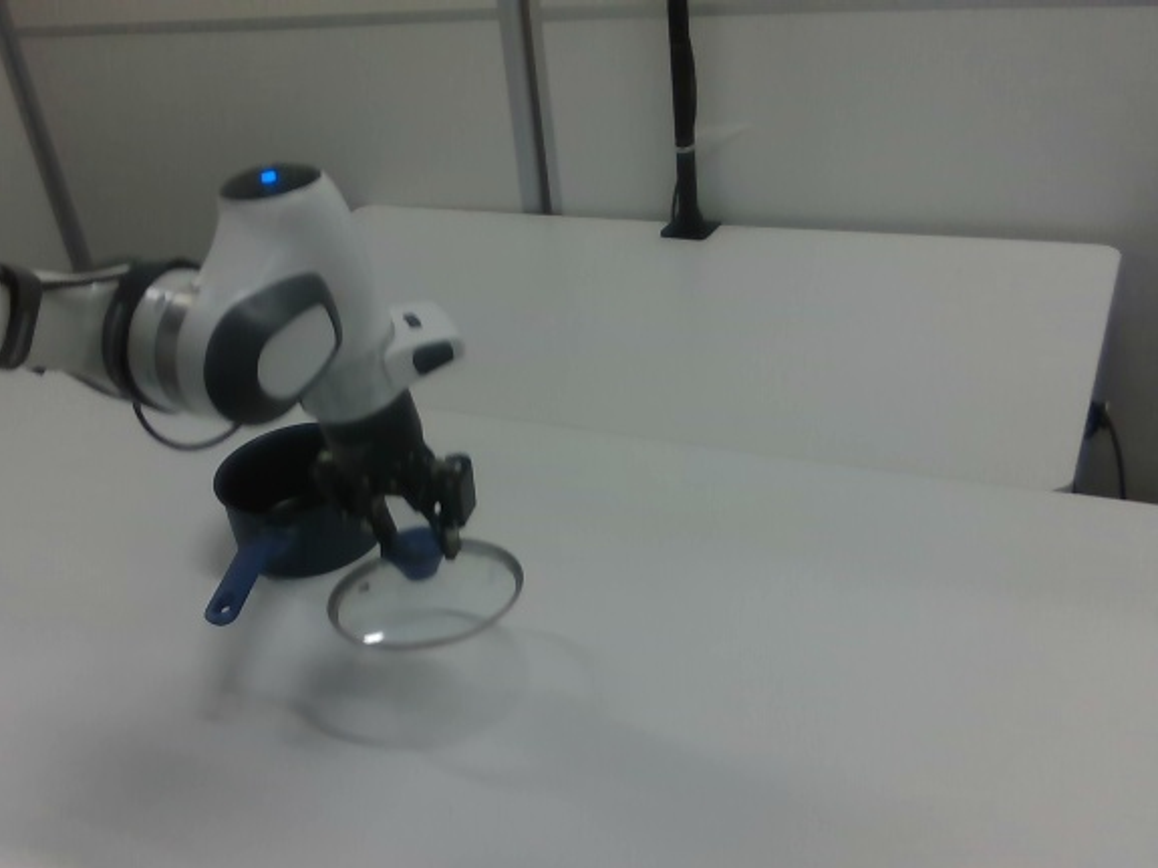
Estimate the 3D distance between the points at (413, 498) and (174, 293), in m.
0.266
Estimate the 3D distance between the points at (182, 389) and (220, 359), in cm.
4.1
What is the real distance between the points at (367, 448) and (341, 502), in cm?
11.1
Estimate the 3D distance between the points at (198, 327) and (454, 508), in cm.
28.0
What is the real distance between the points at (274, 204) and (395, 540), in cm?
35.5
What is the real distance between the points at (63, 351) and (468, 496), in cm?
33.4
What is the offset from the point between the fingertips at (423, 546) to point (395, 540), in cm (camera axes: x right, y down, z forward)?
-2.5, -0.5, 1.0
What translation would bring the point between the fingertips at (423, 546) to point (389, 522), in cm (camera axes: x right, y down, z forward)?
-2.9, -2.1, -0.1
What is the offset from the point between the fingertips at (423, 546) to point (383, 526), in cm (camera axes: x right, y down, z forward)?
-3.3, -1.8, -1.0
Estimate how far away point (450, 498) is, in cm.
96.8
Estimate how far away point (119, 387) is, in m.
0.839
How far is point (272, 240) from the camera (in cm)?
79.5
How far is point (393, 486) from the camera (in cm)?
97.1
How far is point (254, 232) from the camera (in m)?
0.792
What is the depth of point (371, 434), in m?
0.919
